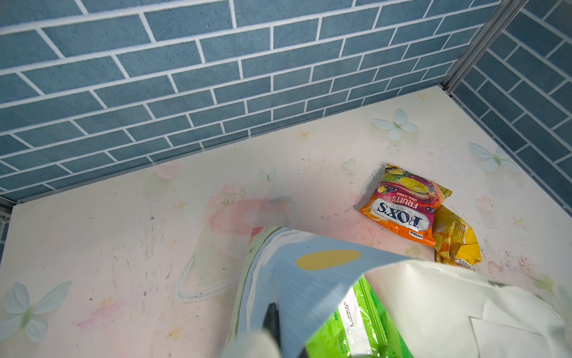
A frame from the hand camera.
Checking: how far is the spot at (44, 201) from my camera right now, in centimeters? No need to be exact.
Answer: I'd say 43cm.
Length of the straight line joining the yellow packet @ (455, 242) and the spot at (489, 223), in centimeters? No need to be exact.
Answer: The distance is about 18cm.
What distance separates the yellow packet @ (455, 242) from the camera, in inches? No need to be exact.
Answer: Depth: 13in.
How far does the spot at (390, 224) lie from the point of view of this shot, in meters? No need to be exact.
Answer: The camera is 0.39m from the spot at (390, 224).
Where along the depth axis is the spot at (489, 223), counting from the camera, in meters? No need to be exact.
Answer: Looks like 0.42m.
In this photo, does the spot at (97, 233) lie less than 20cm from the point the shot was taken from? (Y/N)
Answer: N
